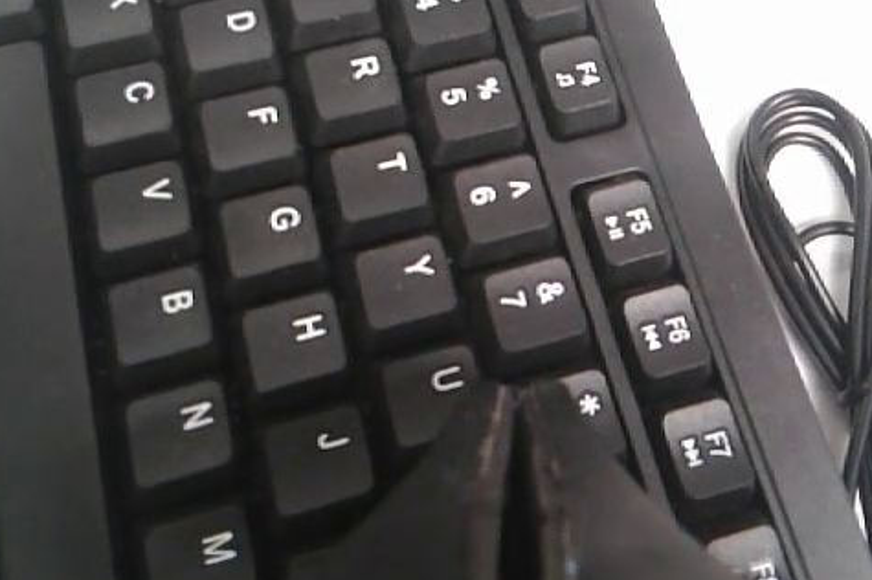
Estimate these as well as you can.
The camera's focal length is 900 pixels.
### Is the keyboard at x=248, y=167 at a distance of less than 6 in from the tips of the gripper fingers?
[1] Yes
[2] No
1

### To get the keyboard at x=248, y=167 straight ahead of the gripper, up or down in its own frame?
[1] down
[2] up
2

